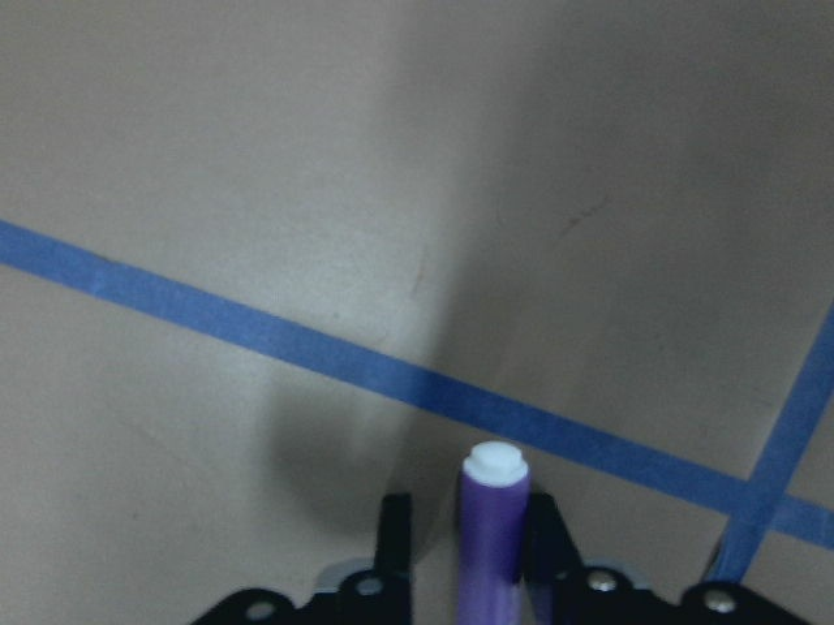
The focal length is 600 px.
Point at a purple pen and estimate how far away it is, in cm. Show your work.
Pixel: (497, 474)
Edge pixels: (462, 532), (522, 534)
Size in the image = √((522 − 462)² + (534 − 532)²) = 60 px
Real size ≈ 1.4 cm
Distance = focal length × real size ÷ size in the image = 600 × 1.4 ÷ 60 = 14.0 cm
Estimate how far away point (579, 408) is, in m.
0.150
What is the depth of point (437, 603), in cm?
16.0
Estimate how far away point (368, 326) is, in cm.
14.7
